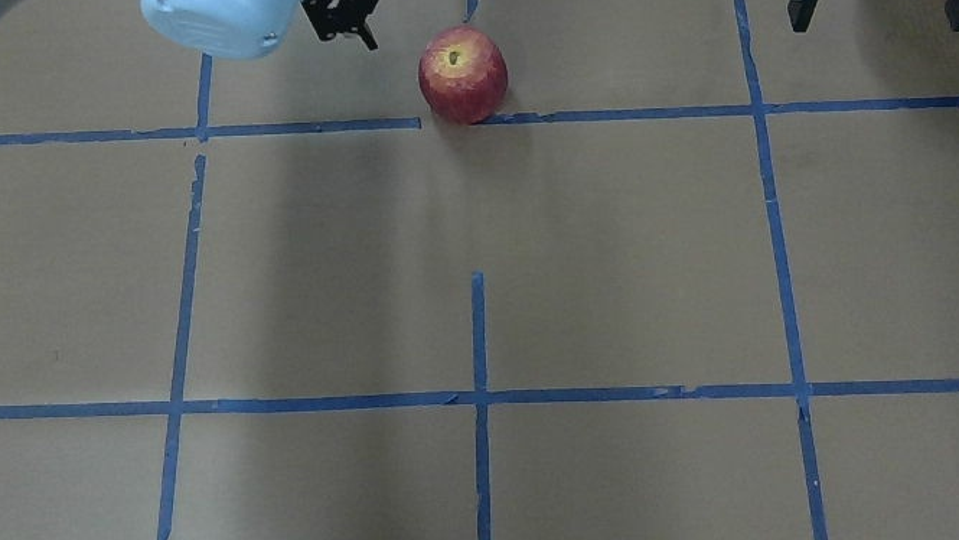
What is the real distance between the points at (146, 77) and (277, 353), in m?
0.289
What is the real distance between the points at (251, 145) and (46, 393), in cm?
25.9
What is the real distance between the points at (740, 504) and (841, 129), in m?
0.325
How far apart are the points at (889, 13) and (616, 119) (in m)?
0.268
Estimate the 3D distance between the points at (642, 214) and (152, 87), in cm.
45.0
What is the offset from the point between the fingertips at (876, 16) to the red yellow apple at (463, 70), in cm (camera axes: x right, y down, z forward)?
-24.1, 1.5, 24.5
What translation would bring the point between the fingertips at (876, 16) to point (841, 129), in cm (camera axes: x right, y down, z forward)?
8.3, 6.5, 26.7
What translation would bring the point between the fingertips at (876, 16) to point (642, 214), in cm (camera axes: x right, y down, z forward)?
-9.2, 13.5, 24.4
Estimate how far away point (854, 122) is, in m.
0.864
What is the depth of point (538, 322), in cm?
80.7
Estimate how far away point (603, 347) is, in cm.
79.6
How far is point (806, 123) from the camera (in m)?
0.866
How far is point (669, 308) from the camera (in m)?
0.805
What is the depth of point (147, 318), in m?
0.831
